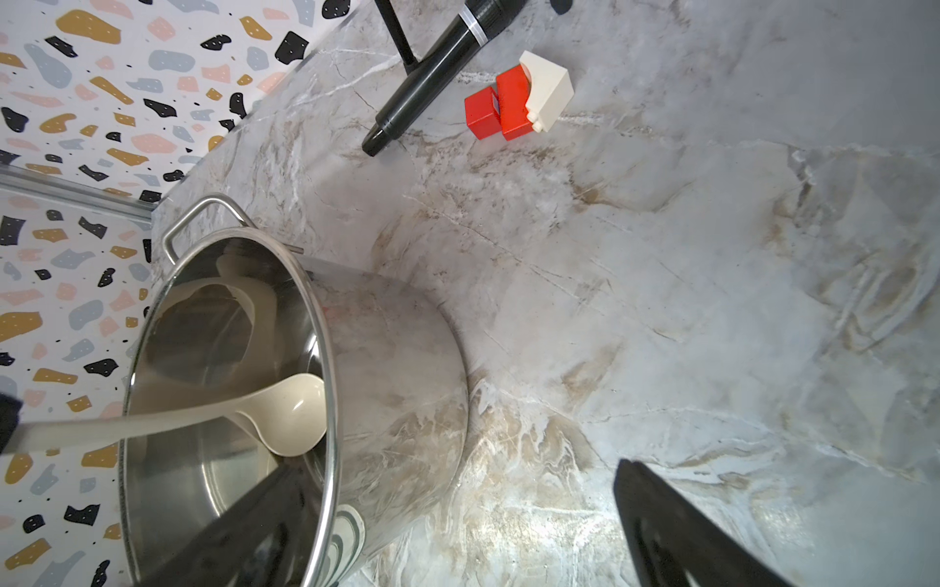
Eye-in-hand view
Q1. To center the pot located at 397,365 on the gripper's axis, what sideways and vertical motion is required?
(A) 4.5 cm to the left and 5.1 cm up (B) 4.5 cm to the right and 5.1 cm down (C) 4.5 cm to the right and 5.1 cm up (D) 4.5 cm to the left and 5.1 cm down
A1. (D)

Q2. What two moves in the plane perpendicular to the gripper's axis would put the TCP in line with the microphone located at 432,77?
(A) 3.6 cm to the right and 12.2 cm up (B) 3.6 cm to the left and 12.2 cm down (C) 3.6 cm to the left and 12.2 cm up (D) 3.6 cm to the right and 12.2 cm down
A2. (C)

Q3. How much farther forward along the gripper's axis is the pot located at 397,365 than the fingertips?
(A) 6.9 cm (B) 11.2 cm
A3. (B)

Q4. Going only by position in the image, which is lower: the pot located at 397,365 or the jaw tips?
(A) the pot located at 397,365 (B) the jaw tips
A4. (B)

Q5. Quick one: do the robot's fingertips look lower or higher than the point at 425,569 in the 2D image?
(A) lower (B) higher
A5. (B)

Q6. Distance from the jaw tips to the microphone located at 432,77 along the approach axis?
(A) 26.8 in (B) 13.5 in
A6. (B)

